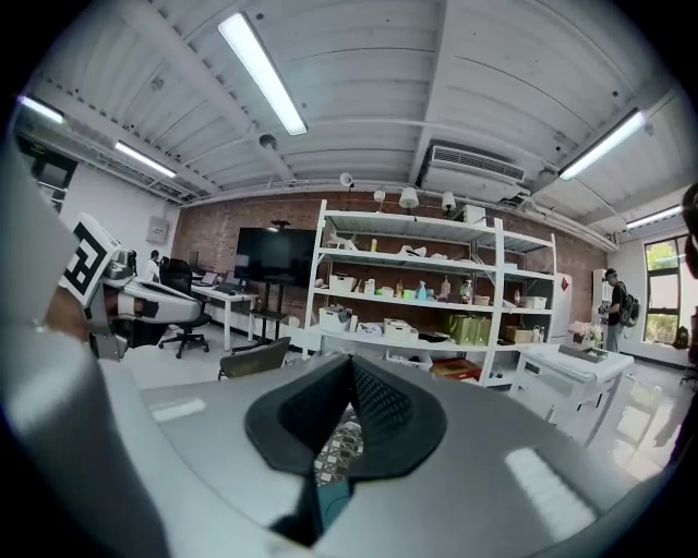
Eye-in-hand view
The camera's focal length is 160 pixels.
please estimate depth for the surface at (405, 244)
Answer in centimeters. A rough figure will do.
The camera is 212 centimeters from the surface at (405, 244).
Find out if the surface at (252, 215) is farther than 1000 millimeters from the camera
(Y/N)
Y
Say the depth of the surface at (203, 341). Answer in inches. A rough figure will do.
Somewhere near 66 inches.
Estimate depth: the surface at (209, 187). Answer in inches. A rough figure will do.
It's about 104 inches away.
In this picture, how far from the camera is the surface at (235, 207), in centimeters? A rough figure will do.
Around 266 centimeters.
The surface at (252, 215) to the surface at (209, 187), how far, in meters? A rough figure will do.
Best guess: 1.54 meters.
